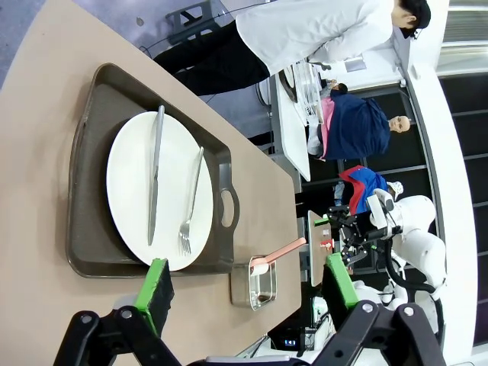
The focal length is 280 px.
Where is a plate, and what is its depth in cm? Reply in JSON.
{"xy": [130, 191], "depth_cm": 36.7}
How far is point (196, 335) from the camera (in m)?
0.463
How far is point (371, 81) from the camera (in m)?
4.688
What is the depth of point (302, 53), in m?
1.112
